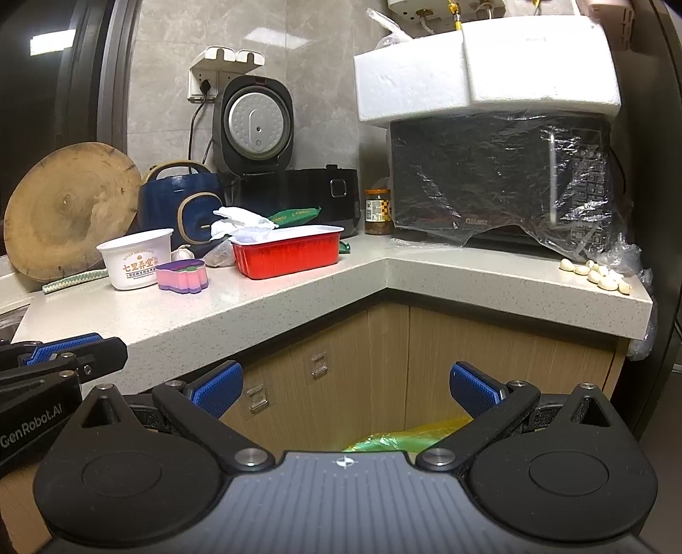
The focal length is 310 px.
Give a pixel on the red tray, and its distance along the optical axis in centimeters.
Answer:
(288, 254), 45.5 centimeters

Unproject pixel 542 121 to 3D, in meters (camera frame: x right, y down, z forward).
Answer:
(0.328, -0.277, 0.400)

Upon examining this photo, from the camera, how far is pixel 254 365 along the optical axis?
1.239 ft

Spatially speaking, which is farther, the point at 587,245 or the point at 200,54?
the point at 200,54

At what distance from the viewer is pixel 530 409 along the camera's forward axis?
2.94 inches

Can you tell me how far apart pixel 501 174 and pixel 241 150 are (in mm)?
673

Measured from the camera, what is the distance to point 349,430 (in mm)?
549

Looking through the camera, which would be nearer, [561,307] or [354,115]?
[561,307]

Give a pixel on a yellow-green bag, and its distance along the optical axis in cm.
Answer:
[401, 437], 55.9 cm

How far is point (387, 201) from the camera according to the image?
768mm

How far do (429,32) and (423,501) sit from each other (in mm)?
1131

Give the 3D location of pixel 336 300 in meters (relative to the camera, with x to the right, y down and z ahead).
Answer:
(-0.012, 0.017, 0.449)

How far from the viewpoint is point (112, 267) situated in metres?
0.410

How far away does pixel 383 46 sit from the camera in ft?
1.813

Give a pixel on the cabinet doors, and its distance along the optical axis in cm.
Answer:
(341, 362), 50.3 cm

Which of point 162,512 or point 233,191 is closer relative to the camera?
point 162,512

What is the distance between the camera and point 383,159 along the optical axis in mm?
865

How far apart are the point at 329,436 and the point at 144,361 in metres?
0.354

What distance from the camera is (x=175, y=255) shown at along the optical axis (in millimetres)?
553

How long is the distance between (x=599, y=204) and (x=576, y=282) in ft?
0.576
